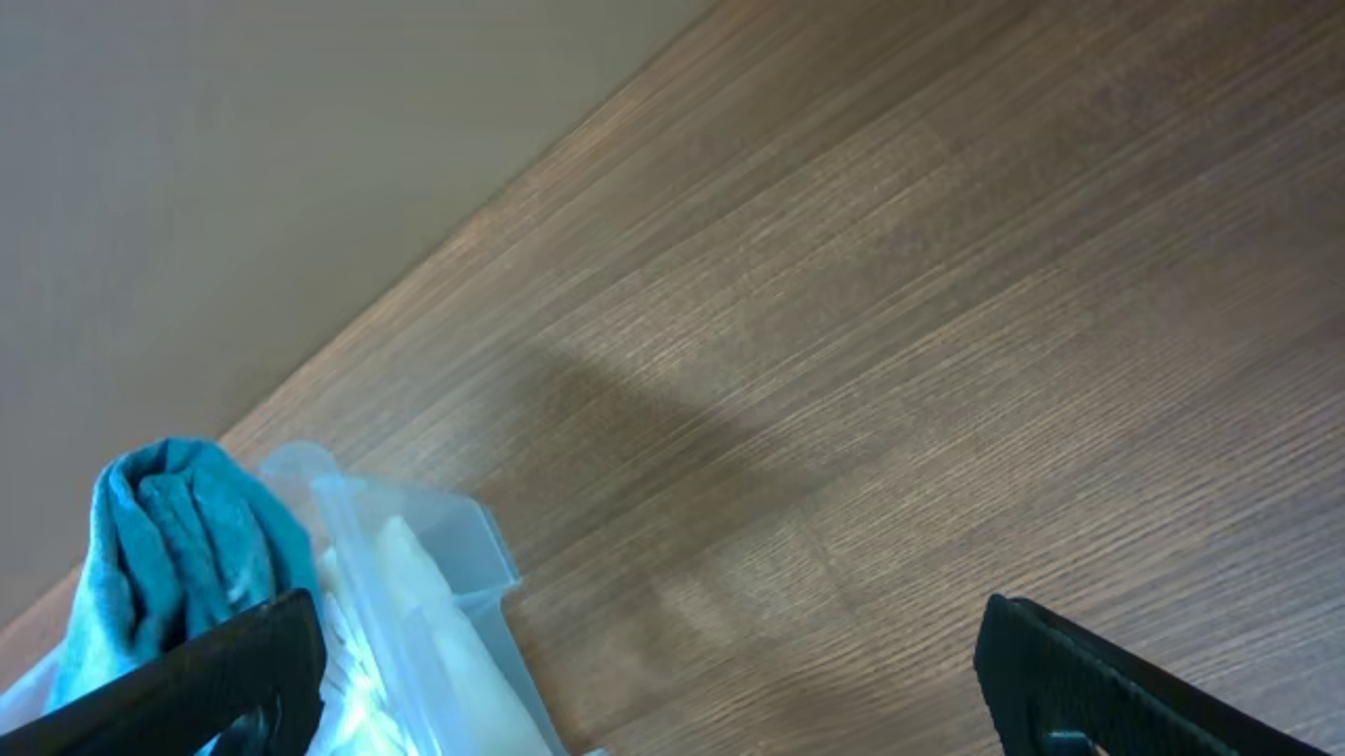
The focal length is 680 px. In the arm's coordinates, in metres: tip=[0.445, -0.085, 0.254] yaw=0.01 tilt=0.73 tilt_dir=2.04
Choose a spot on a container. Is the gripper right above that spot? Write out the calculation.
Container: at (343, 505)
Spot straight below the gripper: (867, 553)
Offset right in the picture ≈ -0.211 m
Offset up in the picture ≈ 0.019 m
Picture right, in the arm's axes = (cos(yaw), sin(yaw)) = (cos(0.01), sin(0.01)) = (1.000, 0.010)
Picture up, in the arm's axes = (-sin(yaw), cos(yaw)) = (-0.010, 1.000)
Move = offset right × picture right + offset up × picture up = -0.211 × (1.000, 0.010) + 0.019 × (-0.010, 1.000) = (-0.211, 0.017) m
New position = tip + move = (0.445, -0.085) + (-0.211, 0.017) = (0.234, -0.068) m
Length of the move = √((-0.211)² + 0.017²) = 0.212 m
Lined up (within 0.02 m)? 0.212 ≥ 0.02, so no
